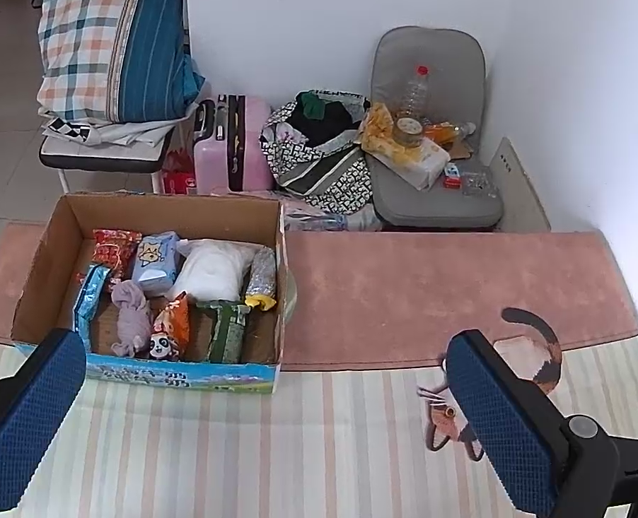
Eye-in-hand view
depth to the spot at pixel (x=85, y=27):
101 centimeters.
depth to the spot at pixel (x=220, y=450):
50 centimeters.
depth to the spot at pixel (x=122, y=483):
45 centimeters.
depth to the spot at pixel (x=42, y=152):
113 centimeters.
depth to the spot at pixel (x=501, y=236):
77 centimeters.
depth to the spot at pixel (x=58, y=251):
55 centimeters.
